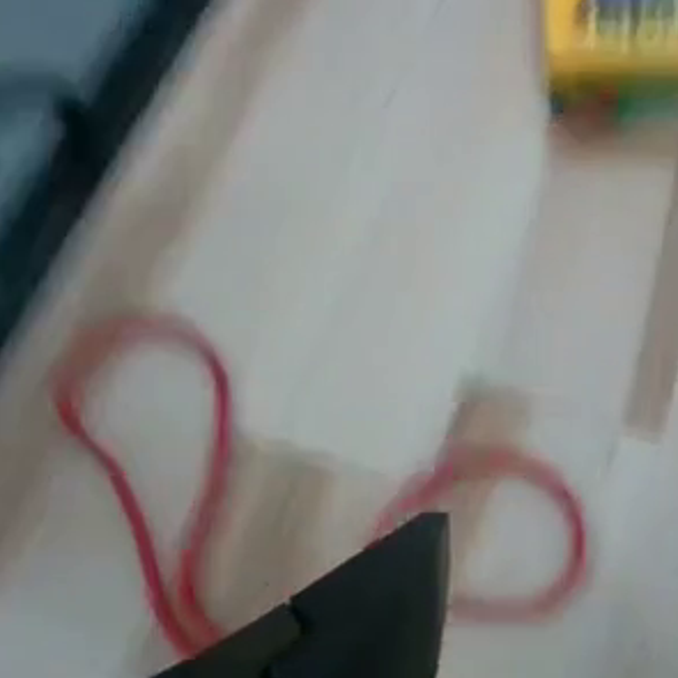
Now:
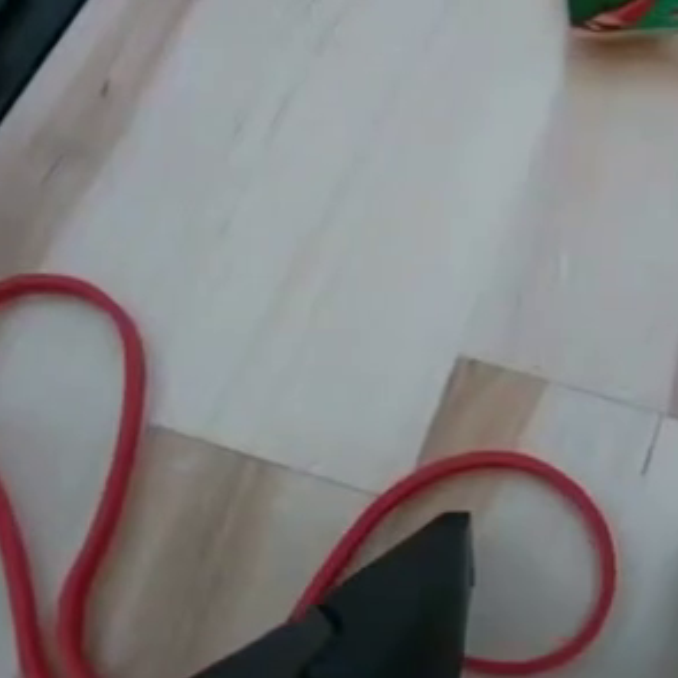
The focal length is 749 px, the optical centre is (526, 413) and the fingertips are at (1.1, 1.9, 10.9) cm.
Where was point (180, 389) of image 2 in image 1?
[257, 403]
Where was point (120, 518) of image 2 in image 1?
[217, 506]
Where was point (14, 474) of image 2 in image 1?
[137, 473]
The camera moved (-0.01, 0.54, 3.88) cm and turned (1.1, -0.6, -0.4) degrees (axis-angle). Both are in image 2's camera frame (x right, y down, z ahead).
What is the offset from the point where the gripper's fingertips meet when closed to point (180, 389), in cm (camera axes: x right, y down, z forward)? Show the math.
Same point in image 1: (257, 403)
Lens distortion: small
With the camera's turn undone = (257, 403) rotated by (-1.1, 0.6, 0.4) degrees = (266, 416)
Disparity in x = 266 - 180 = 86 px
Pixels from centre = 266 - 526 = -260 px
Depth = (focal length × move right - pixels from centre × move ahead) / disparity = (749 × (-0.01) - (-260) × 3.88) / 86 = (-7.49 - (-1008.8)) / 86 = 1001.31 / 86 = 11.6 cm
Right of the camera = (x - centre x) × depth / focal length = (180 - 526) × 11.6 / 749 = -5.4 cm
Down from the camera = (y - centre y) × depth / focal length = (389 - 413) × 11.6 / 749 = -0.4 cm
Offset = (right, down, depth) - fingertips = (-5.4, -0.4, 11.6) - (1.1, 1.9, 10.9) = (-6.5, -2.3, 0.7) cm
Is that point where the fingertips would close? no
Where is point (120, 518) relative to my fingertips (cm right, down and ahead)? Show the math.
Same point in image 1: (217, 506)
Lens distortion: small
With the camera's turn undone = (217, 506) rotated by (-1.1, 0.6, 0.4) degrees = (225, 518)
Disparity in x = 225 - 120 = 105 px
Pixels from centre = 225 - 526 = -301 px
Depth = (focal length × move right - pixels from centre × move ahead) / disparity = (749 × (-0.01) - (-301) × 3.88) / 105 = (-7.49 - (-1167.88)) / 105 = 1160.39 / 105 = 11.1 cm
Right of the camera = (x - centre x) × depth / focal length = (120 - 526) × 11.1 / 749 = -6.0 cm
Down from the camera = (y - centre y) × depth / focal length = (518 - 413) × 11.1 / 749 = 1.6 cm
Offset = (right, down, depth) - fingertips = (-6.0, 1.6, 11.1) - (1.1, 1.9, 10.9) = (-7.1, -0.3, 0.2) cm
Is that point where the fingertips would close? no
